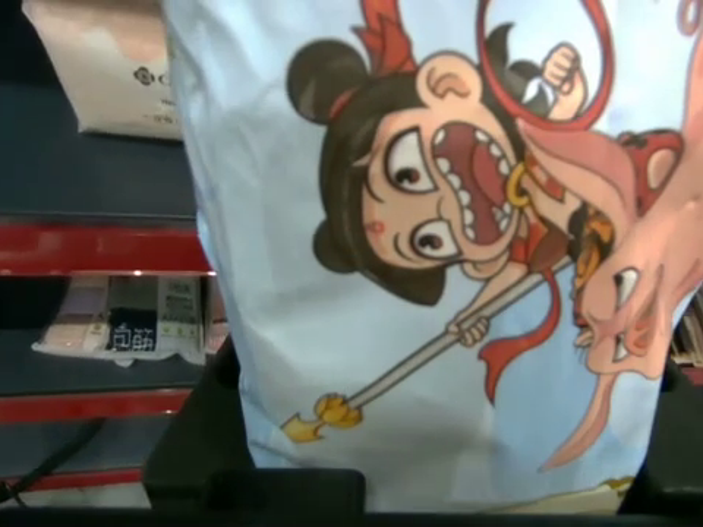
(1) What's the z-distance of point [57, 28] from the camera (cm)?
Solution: 31.1 cm
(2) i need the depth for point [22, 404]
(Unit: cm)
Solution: 67.6 cm
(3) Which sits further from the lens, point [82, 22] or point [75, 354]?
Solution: point [75, 354]
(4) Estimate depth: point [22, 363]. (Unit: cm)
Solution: 68.8 cm
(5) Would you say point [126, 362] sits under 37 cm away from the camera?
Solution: no
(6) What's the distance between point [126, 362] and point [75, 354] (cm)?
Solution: 6.9 cm
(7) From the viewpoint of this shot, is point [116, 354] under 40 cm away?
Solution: no
